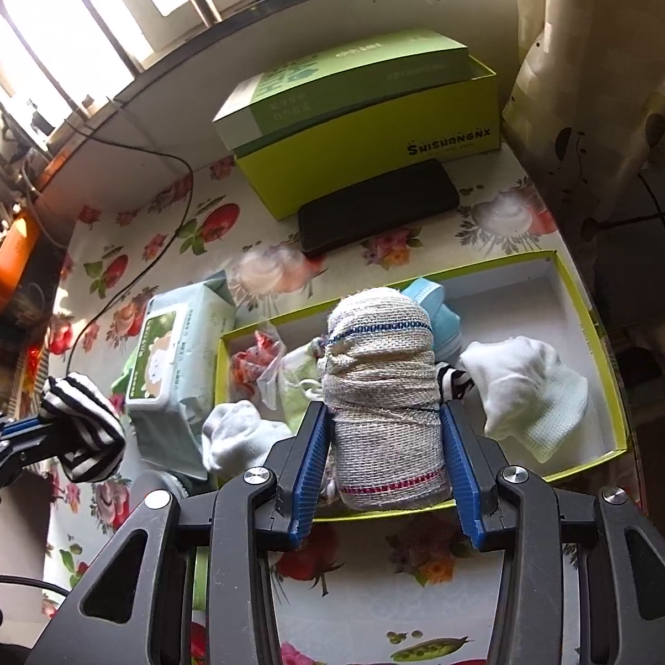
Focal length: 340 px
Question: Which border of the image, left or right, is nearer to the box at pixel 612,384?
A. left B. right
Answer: B

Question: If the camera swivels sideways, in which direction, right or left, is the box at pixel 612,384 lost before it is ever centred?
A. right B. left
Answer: B

